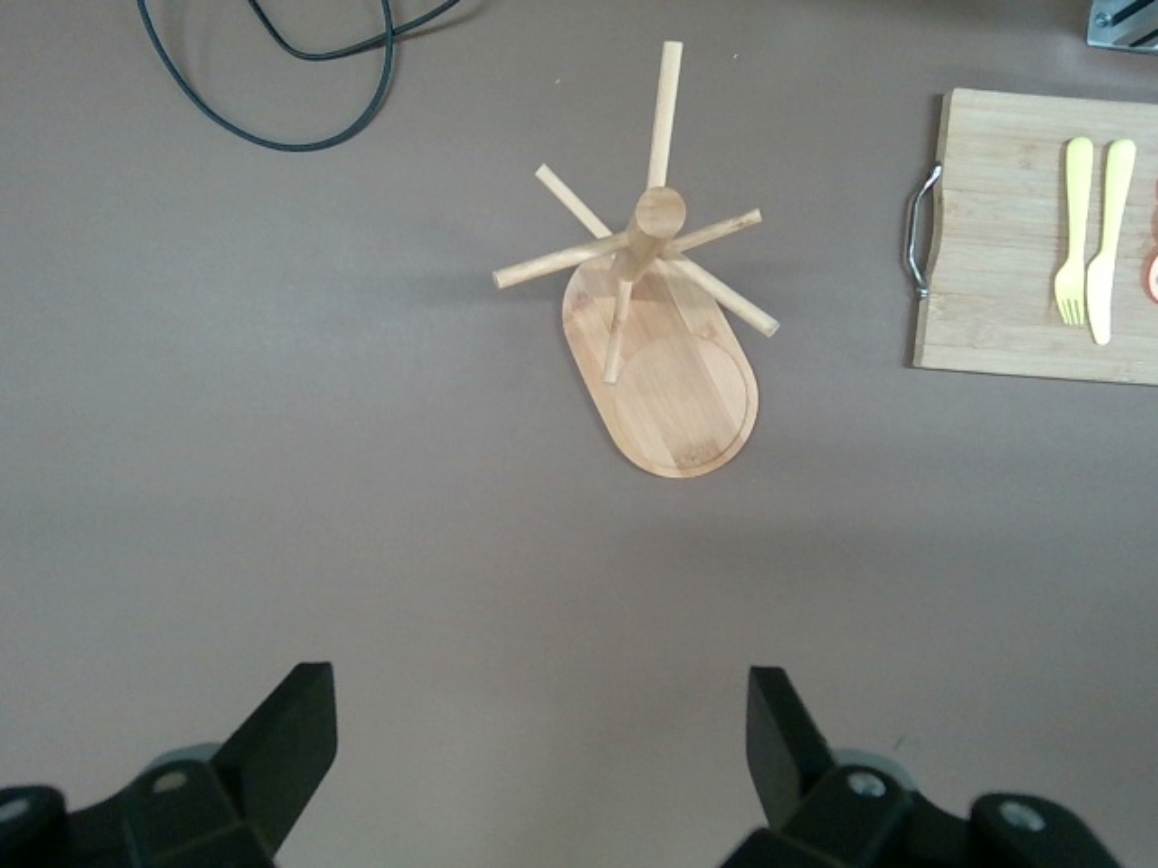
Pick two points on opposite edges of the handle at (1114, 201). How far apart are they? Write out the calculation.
Physical span ≈ 9.4 cm
Edge pixels: (1107, 253), (1123, 140)
Apparent span = √((1123 - 1107)² + (253 - 140)²) = 114 px
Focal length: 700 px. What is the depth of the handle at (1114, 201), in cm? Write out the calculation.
Distance = focal length × physical span / apparent span = 700 × 9.4 / 114 = 57.7 cm
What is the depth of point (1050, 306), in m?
0.617
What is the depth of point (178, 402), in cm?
62.4
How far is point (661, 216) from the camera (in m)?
0.333
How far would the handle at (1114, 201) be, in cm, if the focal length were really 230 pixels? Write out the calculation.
Distance = focal length × physical span / apparent span = 230 × 9.4 / 114 = 19.0 cm
